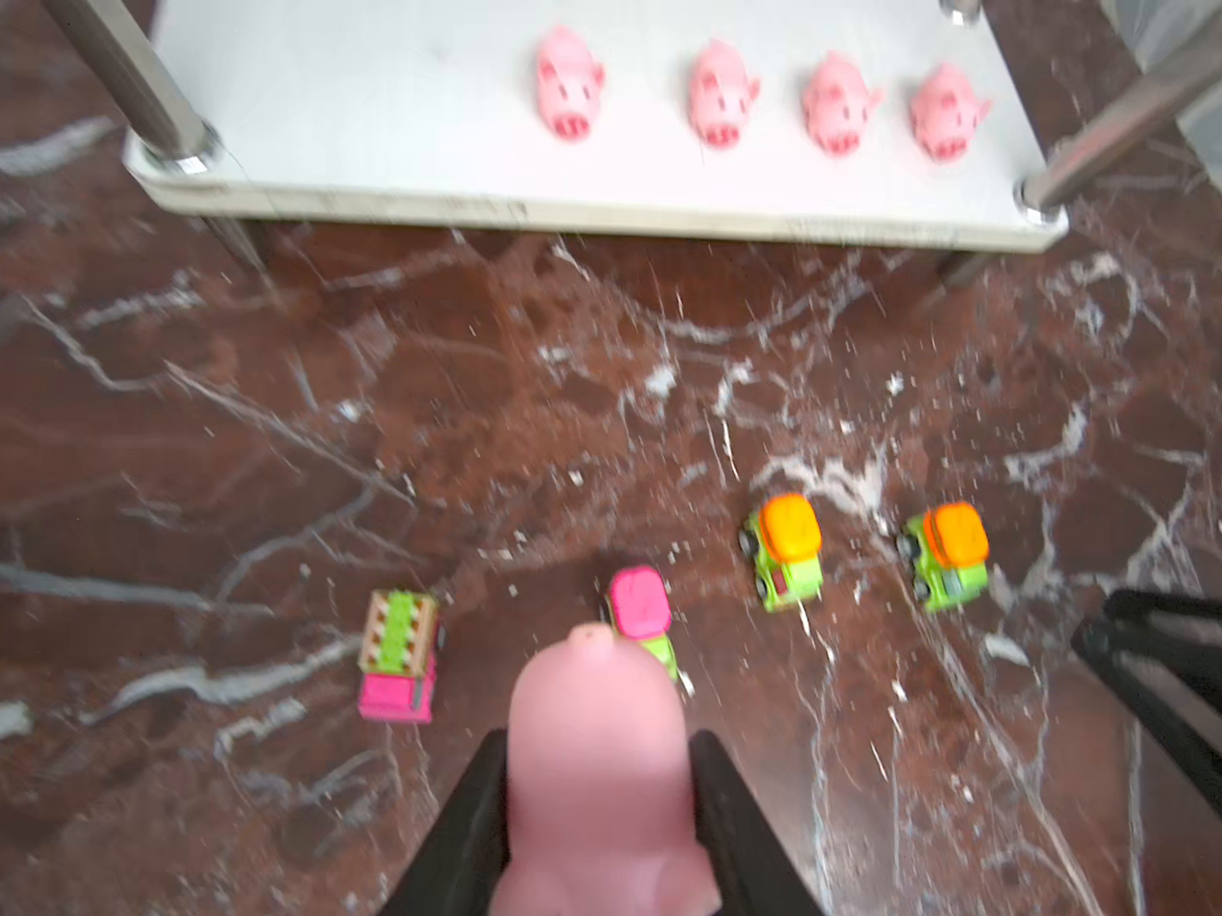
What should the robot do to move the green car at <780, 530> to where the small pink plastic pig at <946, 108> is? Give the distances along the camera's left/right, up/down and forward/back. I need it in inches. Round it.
Right: 4 inches, up: 9 inches and forward: 1 inch.
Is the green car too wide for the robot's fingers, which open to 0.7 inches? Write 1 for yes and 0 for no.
1
